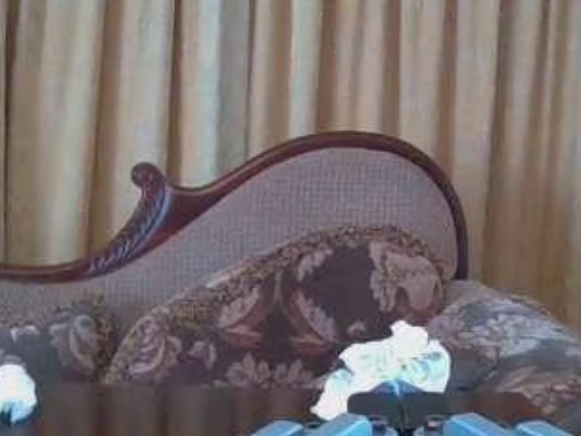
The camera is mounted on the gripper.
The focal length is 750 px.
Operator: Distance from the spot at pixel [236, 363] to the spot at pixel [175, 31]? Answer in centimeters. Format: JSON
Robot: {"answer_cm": 119.2}
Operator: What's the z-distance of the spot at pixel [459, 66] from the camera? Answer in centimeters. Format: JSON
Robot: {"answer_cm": 244.8}
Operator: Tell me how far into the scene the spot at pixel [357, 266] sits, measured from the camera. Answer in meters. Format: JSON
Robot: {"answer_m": 1.634}
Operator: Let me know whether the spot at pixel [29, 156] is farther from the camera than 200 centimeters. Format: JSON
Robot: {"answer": true}
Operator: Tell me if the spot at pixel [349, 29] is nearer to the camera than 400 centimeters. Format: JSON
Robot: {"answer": true}
